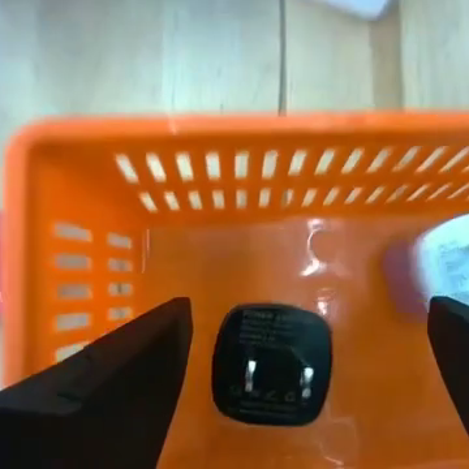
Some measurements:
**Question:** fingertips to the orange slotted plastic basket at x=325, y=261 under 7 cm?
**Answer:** yes

